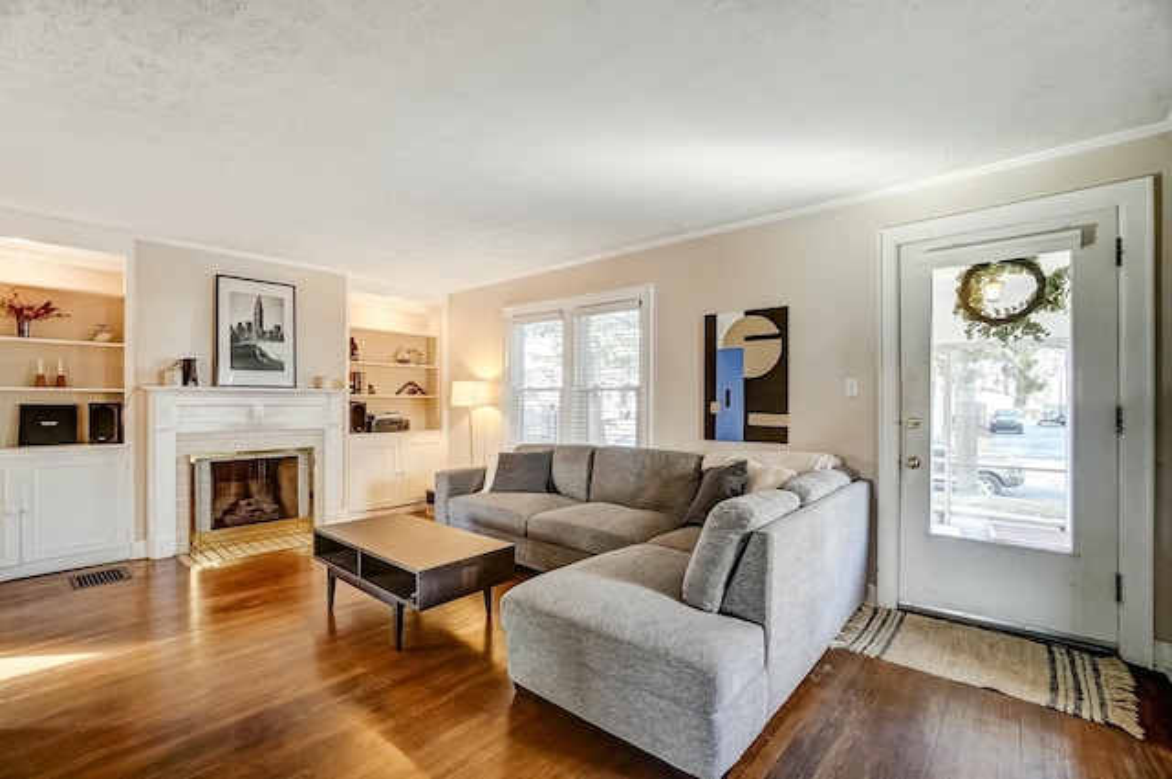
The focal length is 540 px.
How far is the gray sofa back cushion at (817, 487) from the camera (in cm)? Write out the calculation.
Opposite edges: (782, 488), (852, 479)
True size ≈ 33.8 cm
Size in pixels = √((852 - 782)² + (488 - 479)²) = 71 px
Distance = focal length × true size / size in pixels = 540 × 33.8 / 71 = 257.1 cm
